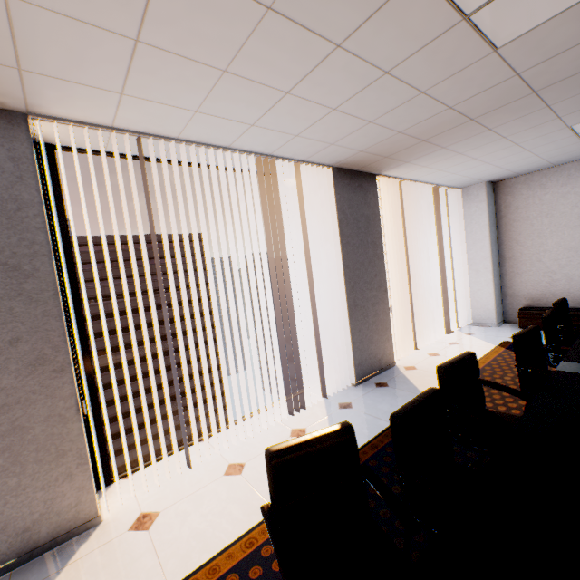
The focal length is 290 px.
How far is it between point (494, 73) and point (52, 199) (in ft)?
12.0

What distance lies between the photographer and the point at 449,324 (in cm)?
673

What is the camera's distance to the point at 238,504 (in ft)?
7.25

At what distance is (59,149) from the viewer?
251 cm

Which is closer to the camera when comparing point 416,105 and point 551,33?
point 551,33

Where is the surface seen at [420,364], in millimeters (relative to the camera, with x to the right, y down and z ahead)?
(2034, 1169, 4535)

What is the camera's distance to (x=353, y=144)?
10.5 feet

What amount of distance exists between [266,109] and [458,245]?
5721 mm

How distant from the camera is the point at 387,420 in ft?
10.2

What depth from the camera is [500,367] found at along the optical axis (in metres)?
4.04

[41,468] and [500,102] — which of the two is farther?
[500,102]

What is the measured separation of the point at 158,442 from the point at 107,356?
19.3m

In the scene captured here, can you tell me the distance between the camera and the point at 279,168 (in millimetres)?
3650

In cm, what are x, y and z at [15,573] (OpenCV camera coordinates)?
(-177, 183, 187)

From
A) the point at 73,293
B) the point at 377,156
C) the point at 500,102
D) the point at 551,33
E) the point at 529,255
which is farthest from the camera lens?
the point at 529,255

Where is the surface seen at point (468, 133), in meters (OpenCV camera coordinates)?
(2.04, -1.78, 3.30)

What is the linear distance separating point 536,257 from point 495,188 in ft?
5.40

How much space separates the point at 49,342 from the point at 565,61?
14.0 ft

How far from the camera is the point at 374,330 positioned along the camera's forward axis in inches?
170

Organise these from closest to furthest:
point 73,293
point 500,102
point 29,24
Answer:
point 29,24 → point 73,293 → point 500,102

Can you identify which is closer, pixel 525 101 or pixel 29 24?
pixel 29 24

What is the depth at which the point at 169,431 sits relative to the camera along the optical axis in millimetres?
56438

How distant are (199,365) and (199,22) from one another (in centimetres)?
6400
